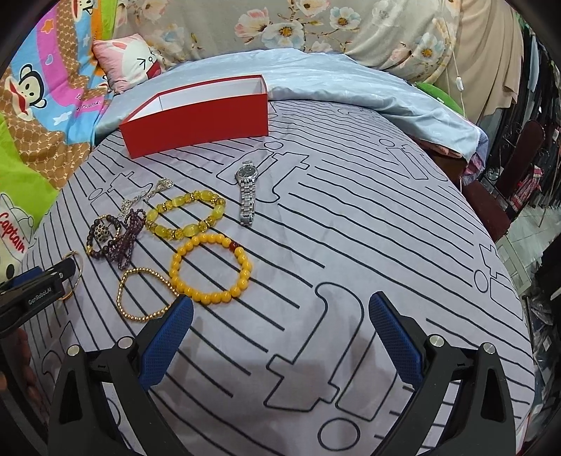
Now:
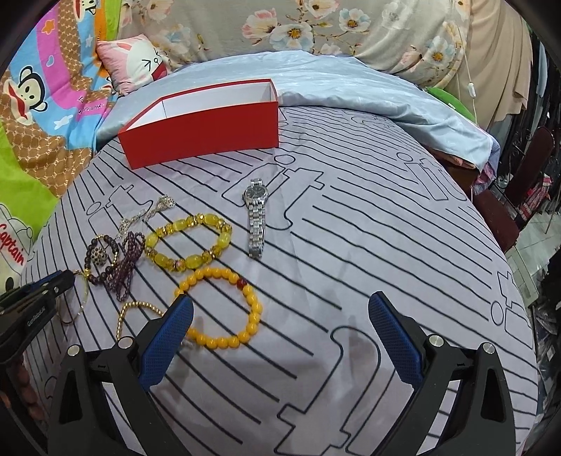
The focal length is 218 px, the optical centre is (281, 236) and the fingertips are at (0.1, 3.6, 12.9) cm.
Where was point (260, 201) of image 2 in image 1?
[250, 179]
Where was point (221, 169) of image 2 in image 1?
[216, 154]
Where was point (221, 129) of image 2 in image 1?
[215, 119]
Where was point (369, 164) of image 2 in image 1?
[352, 148]
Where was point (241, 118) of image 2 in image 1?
[233, 109]
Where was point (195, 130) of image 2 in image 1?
[192, 120]
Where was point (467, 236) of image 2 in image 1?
[448, 211]
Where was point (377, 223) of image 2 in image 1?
[358, 197]
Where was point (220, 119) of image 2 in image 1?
[214, 110]
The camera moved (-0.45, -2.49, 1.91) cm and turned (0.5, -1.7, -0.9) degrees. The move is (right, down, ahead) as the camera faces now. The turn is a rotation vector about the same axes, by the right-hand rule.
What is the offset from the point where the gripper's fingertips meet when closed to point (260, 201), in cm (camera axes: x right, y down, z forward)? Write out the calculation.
In image 1: (250, 179)
Lens distortion: too large to triangulate
Depth by eye ≈ 20.2 cm
Right of the camera = (x - centre x) * depth / focal length = (260 - 281) * 20.2 / 218 = -1.9 cm
Down from the camera = (y - centre y) * depth / focal length = (201 - 236) * 20.2 / 218 = -3.2 cm
From the fingertips = (right, down, depth) - fingertips = (-1.9, -3.2, 20.2) - (0.1, 3.6, 12.9) = (-2.0, -6.8, 7.3) cm
Is that point where the fingertips would close? no
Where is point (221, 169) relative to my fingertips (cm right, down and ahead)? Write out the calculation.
In image 1: (216, 154)
Lens distortion: too large to triangulate
Depth by eye ≈ 24.3 cm
Right of the camera ≈ -7.1 cm
Down from the camera ≈ -7.9 cm
From the fingertips = (right, down, depth) - fingertips = (-7.1, -7.9, 24.3) - (0.1, 3.6, 12.9) = (-7.2, -11.5, 11.4) cm
Is that point where the fingertips would close? no
